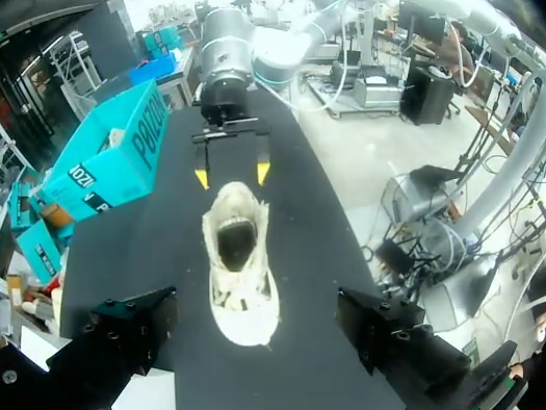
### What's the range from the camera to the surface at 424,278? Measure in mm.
Maybe 854 millimetres.

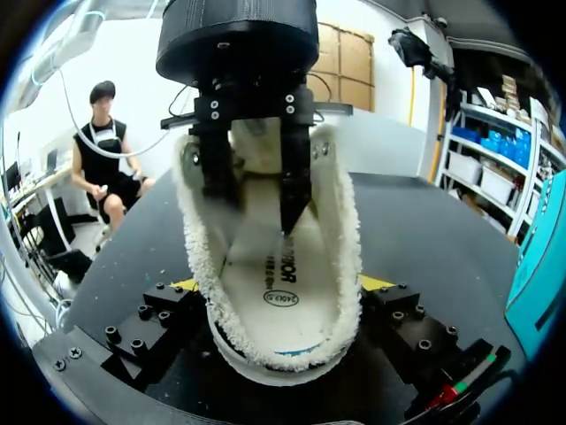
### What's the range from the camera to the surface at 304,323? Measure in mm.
Maybe 70 millimetres.

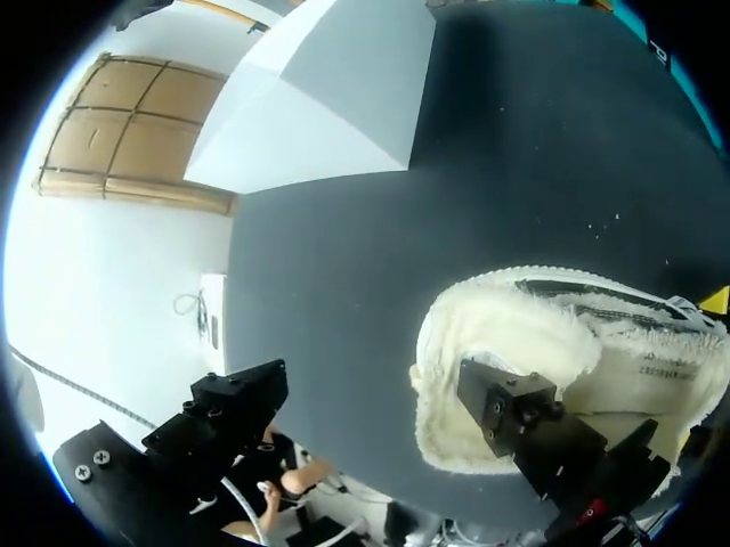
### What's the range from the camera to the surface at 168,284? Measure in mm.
Maybe 896 millimetres.

